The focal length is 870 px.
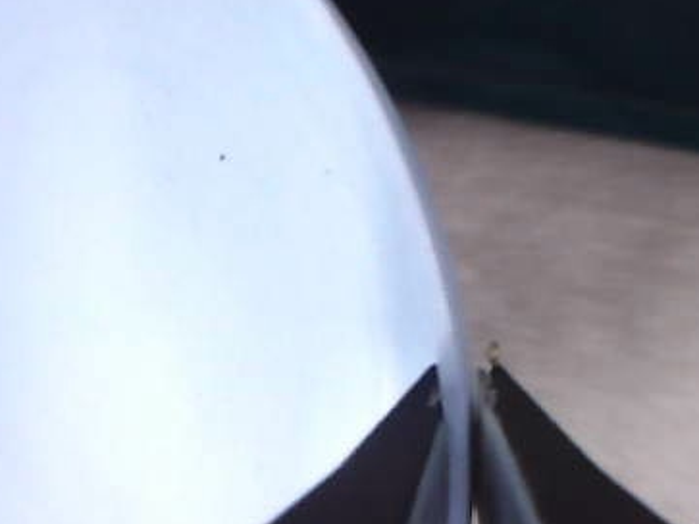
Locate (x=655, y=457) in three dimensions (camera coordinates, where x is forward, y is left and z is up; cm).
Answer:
(23.5, -8.4, -5.4)

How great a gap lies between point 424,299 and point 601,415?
5.49 inches

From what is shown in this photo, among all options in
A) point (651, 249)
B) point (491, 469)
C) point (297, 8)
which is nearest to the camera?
point (491, 469)

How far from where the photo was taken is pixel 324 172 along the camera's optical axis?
14.8 cm

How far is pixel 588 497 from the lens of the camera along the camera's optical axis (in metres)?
0.089

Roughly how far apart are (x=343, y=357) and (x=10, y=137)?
0.290ft

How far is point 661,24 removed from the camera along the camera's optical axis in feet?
0.739

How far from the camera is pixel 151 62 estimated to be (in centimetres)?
16.5

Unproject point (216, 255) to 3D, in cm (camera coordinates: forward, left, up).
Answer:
(17.2, 2.5, 0.1)

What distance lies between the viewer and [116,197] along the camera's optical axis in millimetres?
183

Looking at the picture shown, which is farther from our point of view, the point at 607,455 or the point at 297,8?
the point at 607,455

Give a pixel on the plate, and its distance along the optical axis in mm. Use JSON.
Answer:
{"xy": [122, 205], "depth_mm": 183}

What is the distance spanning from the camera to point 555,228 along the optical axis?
0.798 feet

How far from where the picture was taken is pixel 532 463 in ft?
0.317

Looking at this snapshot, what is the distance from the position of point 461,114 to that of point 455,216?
0.100 feet

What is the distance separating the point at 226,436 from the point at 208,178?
0.171ft

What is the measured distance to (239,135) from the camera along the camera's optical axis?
15.8cm

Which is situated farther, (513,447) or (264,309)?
(264,309)
